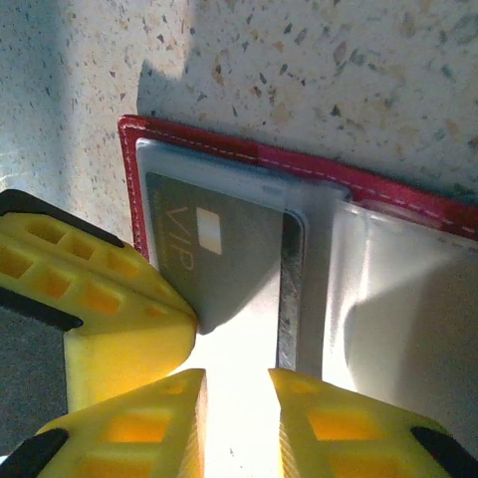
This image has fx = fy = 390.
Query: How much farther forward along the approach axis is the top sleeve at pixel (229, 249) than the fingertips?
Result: I'd say 1.9 cm.
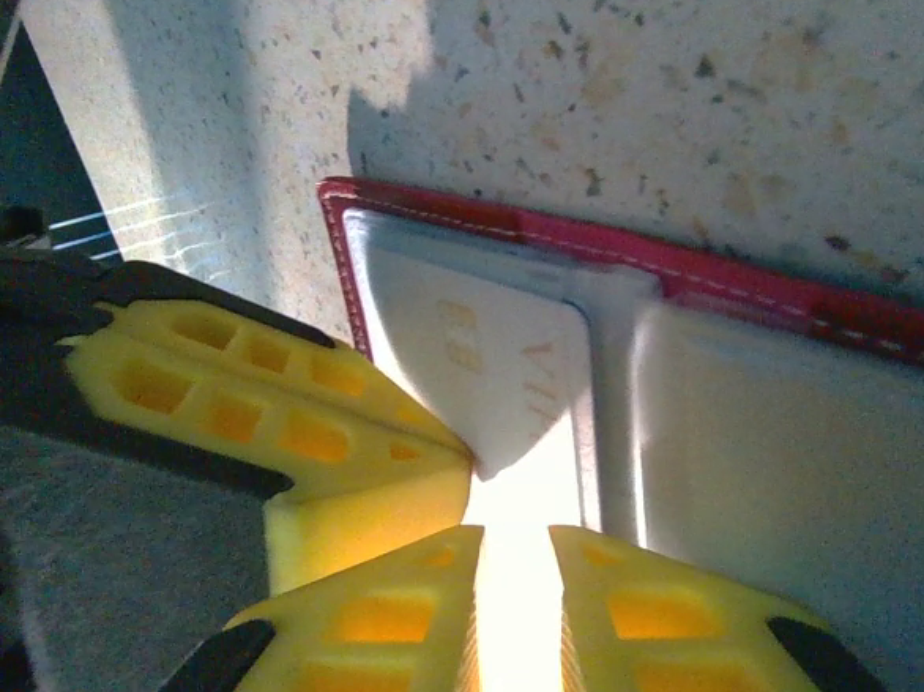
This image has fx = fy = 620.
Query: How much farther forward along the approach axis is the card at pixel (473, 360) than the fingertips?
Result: I'd say 1.8 cm.
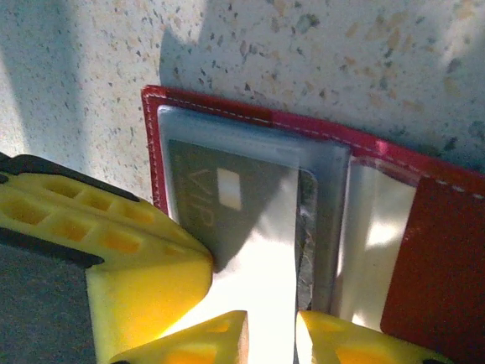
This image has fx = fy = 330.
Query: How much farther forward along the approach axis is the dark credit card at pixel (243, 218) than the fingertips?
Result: I'd say 1.4 cm.
